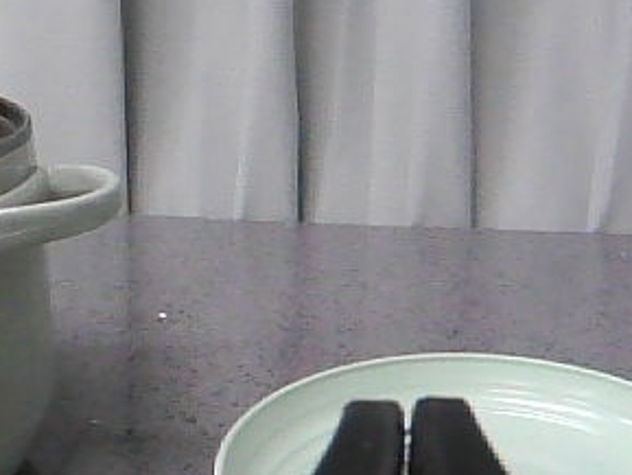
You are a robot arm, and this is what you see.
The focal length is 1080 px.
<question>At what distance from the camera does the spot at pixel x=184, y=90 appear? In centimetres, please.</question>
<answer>79.7 centimetres</answer>
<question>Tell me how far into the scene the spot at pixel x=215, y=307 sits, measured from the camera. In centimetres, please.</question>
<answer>61.8 centimetres</answer>
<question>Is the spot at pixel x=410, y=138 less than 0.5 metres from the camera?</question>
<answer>no</answer>
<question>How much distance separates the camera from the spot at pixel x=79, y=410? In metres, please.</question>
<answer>0.490 metres</answer>
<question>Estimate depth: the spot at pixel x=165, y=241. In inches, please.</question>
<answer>29.3 inches</answer>
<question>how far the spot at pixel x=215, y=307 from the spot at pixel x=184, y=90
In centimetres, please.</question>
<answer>23.4 centimetres</answer>
